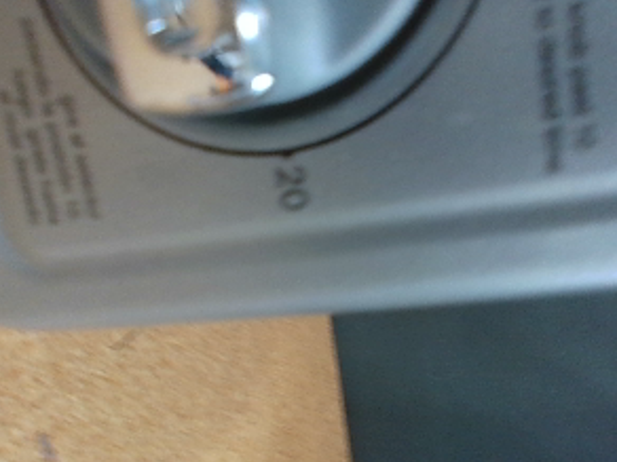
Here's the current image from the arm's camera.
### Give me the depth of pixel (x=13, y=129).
6.6 centimeters.

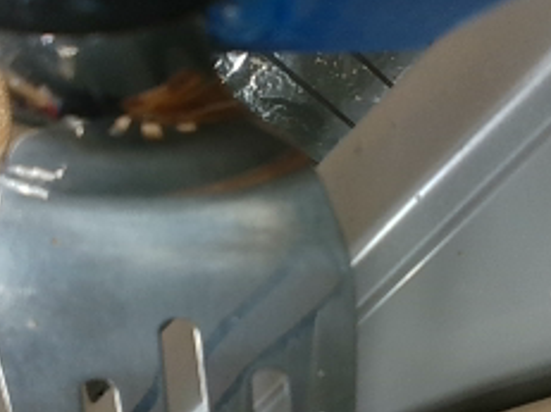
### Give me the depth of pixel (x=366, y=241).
12.8 centimeters.

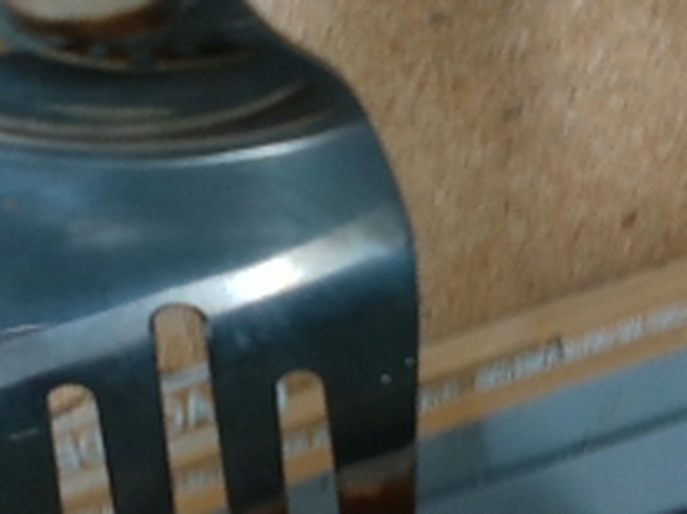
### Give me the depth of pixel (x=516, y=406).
16.0 centimeters.

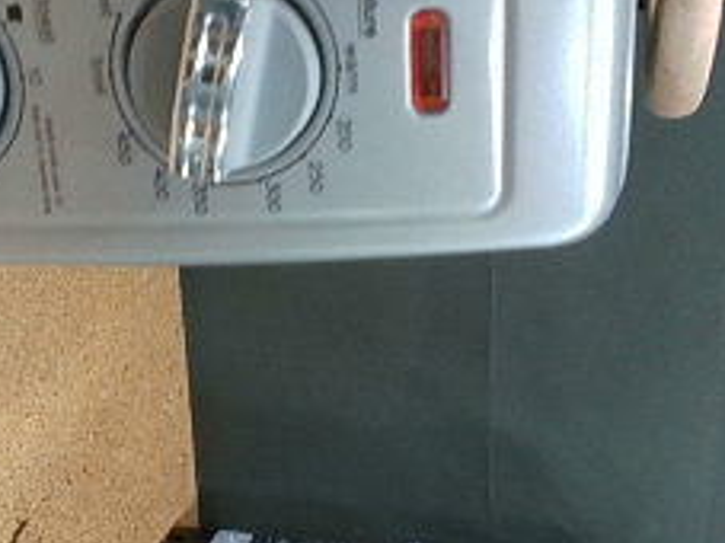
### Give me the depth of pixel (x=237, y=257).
19.5 centimeters.

